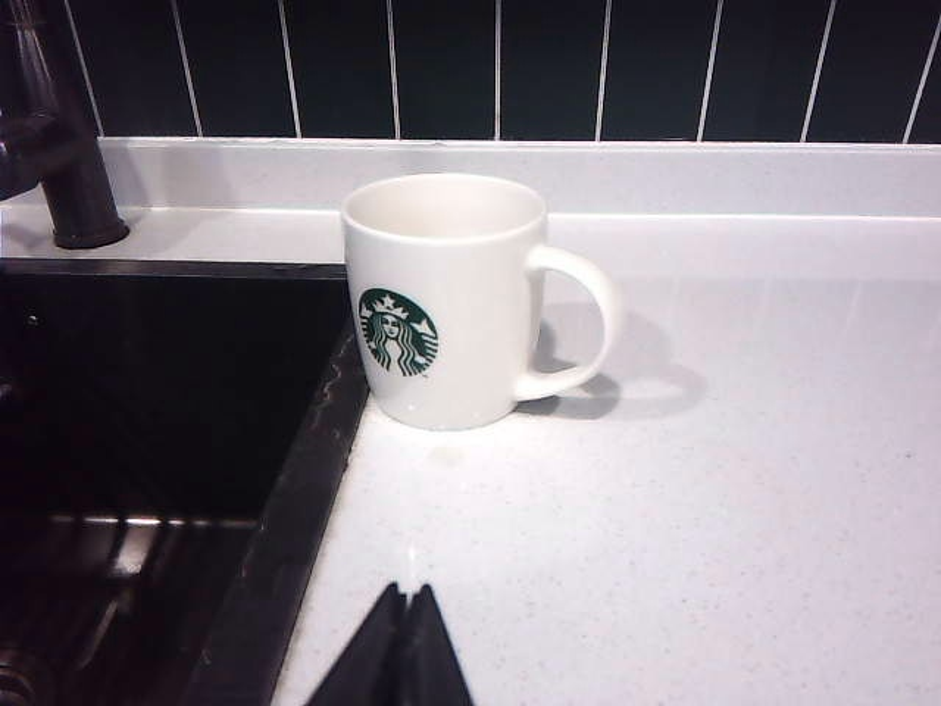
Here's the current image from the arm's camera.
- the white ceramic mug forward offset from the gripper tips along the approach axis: 17 centimetres
